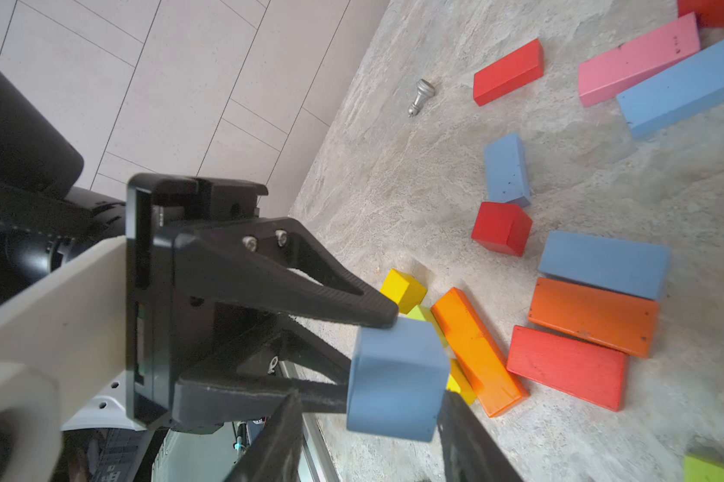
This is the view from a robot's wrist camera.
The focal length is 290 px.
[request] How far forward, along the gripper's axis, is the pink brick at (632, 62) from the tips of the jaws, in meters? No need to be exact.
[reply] 0.17m
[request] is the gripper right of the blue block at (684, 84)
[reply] No
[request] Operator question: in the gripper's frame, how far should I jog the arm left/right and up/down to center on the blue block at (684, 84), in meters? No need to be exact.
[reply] 0.19m to the right, 0.09m up
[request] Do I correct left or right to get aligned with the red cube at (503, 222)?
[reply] Right
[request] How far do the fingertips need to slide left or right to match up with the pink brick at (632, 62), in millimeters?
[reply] 176mm to the right
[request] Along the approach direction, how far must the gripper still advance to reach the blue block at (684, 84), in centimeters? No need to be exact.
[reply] 13cm
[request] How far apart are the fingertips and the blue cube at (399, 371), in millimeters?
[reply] 14mm
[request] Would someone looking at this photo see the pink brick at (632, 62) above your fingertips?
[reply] Yes
